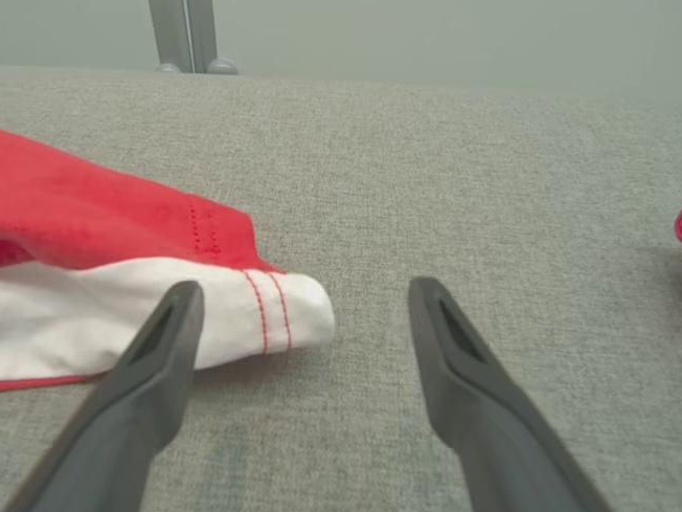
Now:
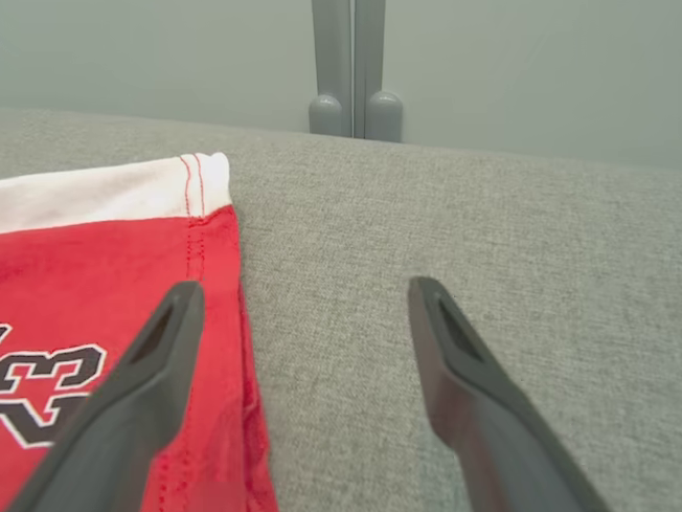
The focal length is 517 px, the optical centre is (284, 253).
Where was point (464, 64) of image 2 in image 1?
[283, 37]
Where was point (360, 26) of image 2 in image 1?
[191, 5]
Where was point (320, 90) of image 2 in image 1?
[162, 59]
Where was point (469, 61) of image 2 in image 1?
[286, 34]
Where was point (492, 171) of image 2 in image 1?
[265, 85]
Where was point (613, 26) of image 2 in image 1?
[392, 2]
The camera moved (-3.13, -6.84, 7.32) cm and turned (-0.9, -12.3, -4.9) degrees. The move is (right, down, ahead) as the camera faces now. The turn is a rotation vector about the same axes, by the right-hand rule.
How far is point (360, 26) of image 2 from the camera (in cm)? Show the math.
Match in image 1: (191, 5)
Lens distortion: small
Without the rotation = (191, 5) rotated by (0.9, 12.3, 4.9) degrees = (324, -5)
Disparity in x = 324 - 360 = -36 px
Pixels from centre = 324 - 284 = 40 px
Depth = (focal length * move right - pixels from centre * move ahead) / disparity = (517 * (-3.13) - 40 * 7.32) / (-36) = (-1618.21 - 292.8) / (-36) = -1911.01 / (-36) = 53.1 cm
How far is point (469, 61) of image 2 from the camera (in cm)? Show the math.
Match in image 1: (286, 34)
Lens distortion: small
Without the rotation = (286, 34) rotated by (0.9, 12.3, 4.9) degrees = (419, 24)
Disparity in x = 419 - 469 = -50 px
Pixels from centre = 419 - 284 = 135 px
Depth = (focal length * move right - pixels from centre * move ahead) / disparity = (517 * (-3.13) - 135 * 7.32) / (-50) = (-1618.21 - 988.2) / (-50) = -2606.41 / (-50) = 52.1 cm
